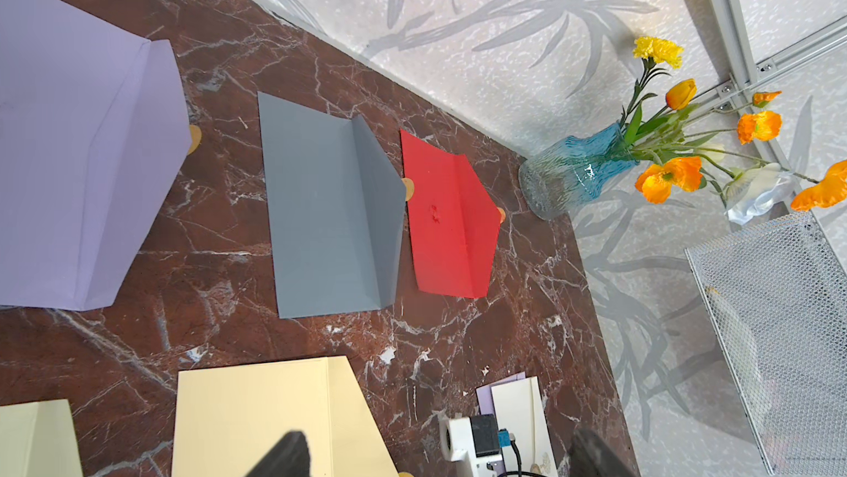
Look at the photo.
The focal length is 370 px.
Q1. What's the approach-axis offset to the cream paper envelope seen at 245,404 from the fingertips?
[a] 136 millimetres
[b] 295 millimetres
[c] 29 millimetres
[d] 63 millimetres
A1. [a]

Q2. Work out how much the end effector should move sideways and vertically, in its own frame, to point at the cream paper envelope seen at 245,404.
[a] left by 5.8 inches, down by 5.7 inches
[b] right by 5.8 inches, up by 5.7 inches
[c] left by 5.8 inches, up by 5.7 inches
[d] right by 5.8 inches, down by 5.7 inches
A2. [a]

